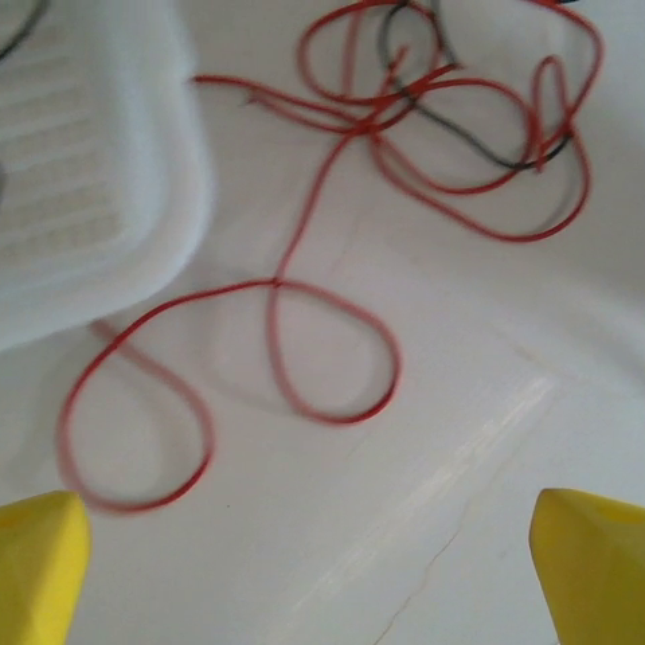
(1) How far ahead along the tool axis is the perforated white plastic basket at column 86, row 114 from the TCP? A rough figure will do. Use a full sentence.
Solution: Ignoring sideways offset, the perforated white plastic basket at column 86, row 114 is ahead of the fingertips along the gripper's axis by 20 centimeters.
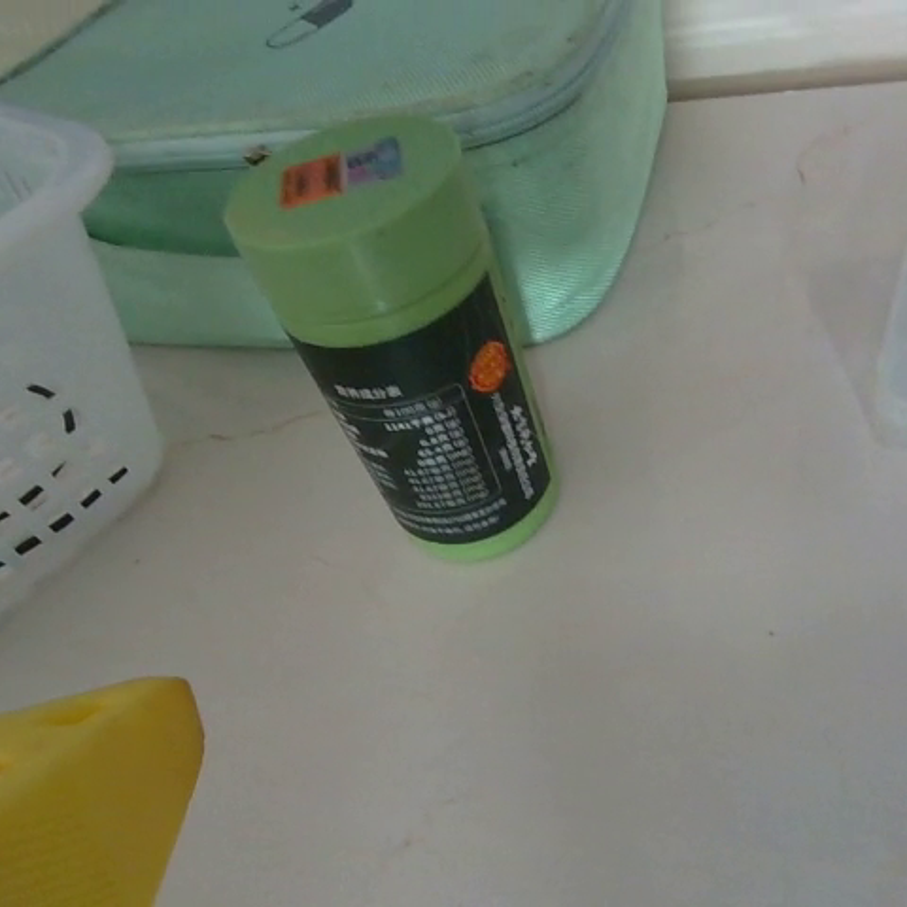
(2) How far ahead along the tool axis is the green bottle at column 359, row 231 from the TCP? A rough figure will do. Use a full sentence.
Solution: Ignoring sideways offset, the green bottle at column 359, row 231 is ahead of the fingertips along the gripper's axis by 7 centimeters.
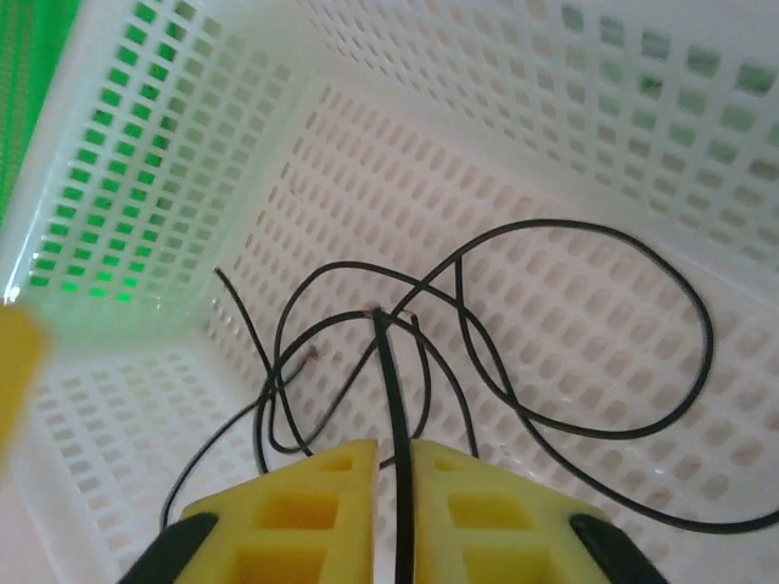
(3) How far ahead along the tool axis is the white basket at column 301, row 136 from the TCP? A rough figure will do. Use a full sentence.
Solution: Ignoring sideways offset, the white basket at column 301, row 136 is ahead of the fingertips along the gripper's axis by 21 centimeters.
